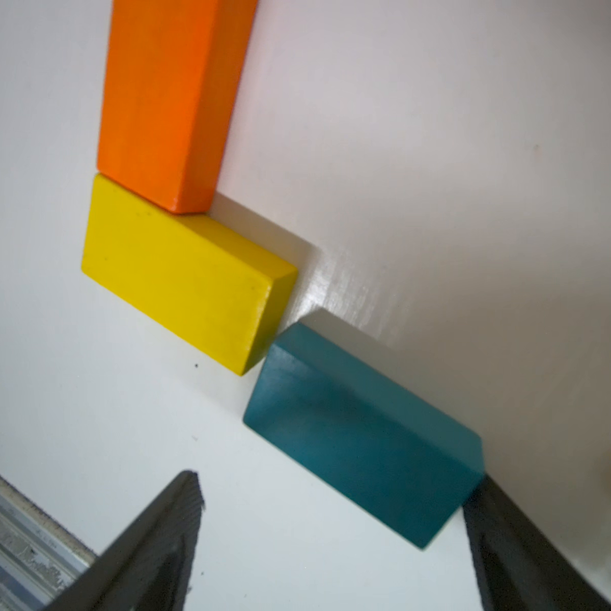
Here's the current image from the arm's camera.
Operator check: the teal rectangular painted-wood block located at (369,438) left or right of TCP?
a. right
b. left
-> a
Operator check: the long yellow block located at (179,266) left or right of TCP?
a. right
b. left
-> b
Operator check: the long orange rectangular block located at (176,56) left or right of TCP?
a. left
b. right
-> a
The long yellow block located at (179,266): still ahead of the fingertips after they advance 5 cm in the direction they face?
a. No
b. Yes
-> a
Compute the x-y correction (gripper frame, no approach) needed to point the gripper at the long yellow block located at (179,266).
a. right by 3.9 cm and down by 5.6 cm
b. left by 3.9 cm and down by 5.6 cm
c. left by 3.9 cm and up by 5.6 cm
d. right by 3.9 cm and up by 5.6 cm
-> c
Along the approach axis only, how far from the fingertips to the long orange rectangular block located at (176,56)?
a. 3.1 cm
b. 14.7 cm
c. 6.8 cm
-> a
